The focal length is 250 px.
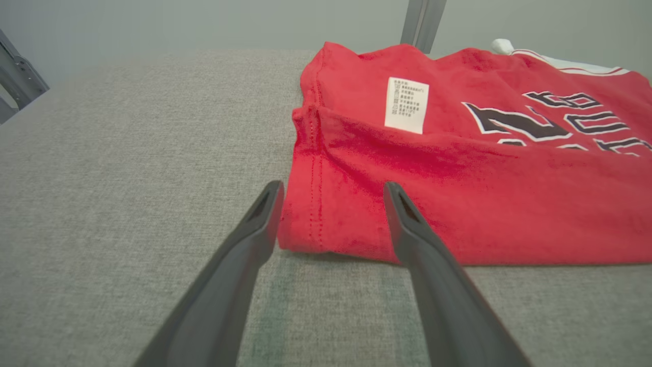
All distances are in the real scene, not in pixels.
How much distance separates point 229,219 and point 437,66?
24.8 cm

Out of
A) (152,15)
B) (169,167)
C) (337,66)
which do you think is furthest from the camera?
(152,15)

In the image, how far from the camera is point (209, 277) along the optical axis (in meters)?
0.063

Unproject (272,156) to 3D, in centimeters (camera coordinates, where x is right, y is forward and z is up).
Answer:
(-3.7, 17.2, 1.2)

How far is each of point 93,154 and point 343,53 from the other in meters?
0.237

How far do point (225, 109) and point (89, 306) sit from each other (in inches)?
6.13

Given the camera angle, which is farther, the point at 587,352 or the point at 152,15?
the point at 152,15

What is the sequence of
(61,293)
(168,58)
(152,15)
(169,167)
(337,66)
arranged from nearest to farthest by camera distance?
1. (61,293)
2. (169,167)
3. (337,66)
4. (168,58)
5. (152,15)

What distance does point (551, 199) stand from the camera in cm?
14.6

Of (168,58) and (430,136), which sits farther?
(168,58)

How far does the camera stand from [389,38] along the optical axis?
0.590 m

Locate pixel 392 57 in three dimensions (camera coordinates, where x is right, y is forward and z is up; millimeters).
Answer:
(71, 263, 123)

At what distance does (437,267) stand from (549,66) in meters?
0.322

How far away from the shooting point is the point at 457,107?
0.201 m

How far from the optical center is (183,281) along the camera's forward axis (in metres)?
0.119

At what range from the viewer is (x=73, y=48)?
59.7 cm

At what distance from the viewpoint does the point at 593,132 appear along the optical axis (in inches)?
7.53

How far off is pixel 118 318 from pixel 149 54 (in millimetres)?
314

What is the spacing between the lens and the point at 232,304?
0.062m

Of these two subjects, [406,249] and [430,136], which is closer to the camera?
[406,249]

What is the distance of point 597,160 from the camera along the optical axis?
0.161m

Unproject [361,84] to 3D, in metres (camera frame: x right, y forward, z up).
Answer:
(0.032, 0.230, 0.082)
